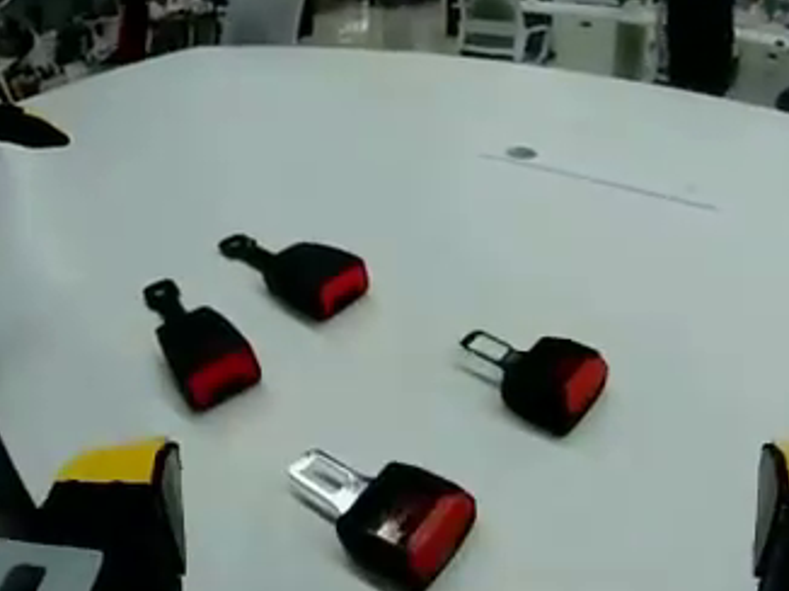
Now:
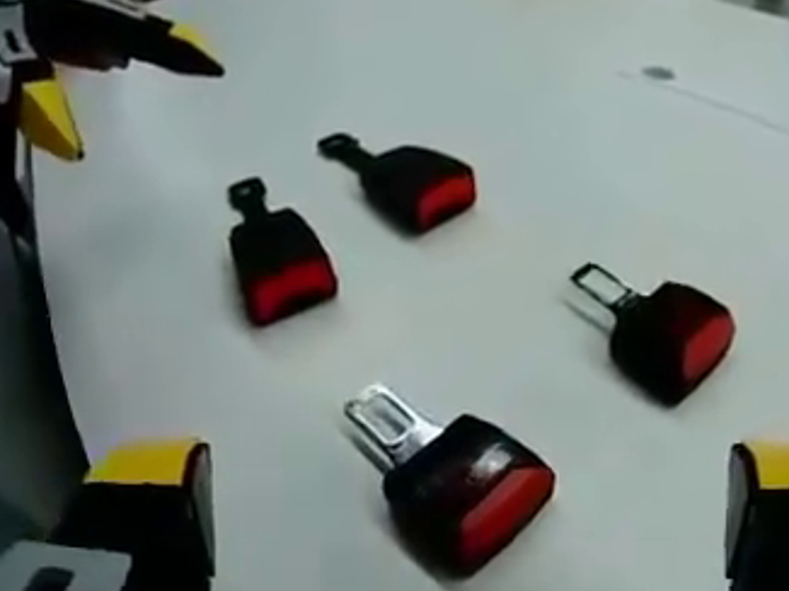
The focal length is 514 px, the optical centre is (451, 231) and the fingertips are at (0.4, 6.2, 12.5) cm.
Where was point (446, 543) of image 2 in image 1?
[395, 567]
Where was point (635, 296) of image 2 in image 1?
[517, 353]
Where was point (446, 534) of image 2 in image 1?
[394, 558]
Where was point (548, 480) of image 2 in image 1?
[470, 506]
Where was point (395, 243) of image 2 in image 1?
[303, 330]
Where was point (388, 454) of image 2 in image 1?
[332, 505]
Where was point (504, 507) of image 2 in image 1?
[439, 532]
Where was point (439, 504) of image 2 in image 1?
[384, 536]
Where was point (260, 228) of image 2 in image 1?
[182, 326]
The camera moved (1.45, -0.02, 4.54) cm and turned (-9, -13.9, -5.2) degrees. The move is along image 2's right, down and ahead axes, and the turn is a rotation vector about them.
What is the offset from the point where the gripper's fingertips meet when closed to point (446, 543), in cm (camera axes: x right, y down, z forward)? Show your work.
Same point in image 1: (395, 567)
Lens distortion: too large to triangulate
Estimated depth ≈ 15.2 cm
Right of the camera ≈ -0.2 cm
Down from the camera ≈ 10.7 cm
From the fingertips = (right, down, depth) - fingertips = (-0.2, 10.7, 15.2) - (0.4, 6.2, 12.5) = (-0.6, 4.5, 2.7) cm
Between the fingers? no
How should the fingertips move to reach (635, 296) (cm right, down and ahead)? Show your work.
Same point in image 1: (517, 353)
Lens distortion: small
With the camera's turn undone = (517, 353) rotated by (9, 13.9, 5.2) degrees = (639, 286)
Disparity in y = 286 - 296 = -10 px
Pixels from centre = 286 - 231 = 55 px
Depth = (focal length * move down - pixels from centre * move ahead) / disparity = (514 * (-0.02) - 55 * 4.54) / (-10) = (-10.28 - 249.7) / (-10) = -259.98 / (-10) = 26.0 cm
Right of the camera ≈ 9.8 cm
Down from the camera ≈ 3.5 cm
From the fingertips = (right, down, depth) - fingertips = (9.8, 3.5, 26.0) - (0.4, 6.2, 12.5) = (9.4, -2.7, 13.5) cm
Between the fingers? no
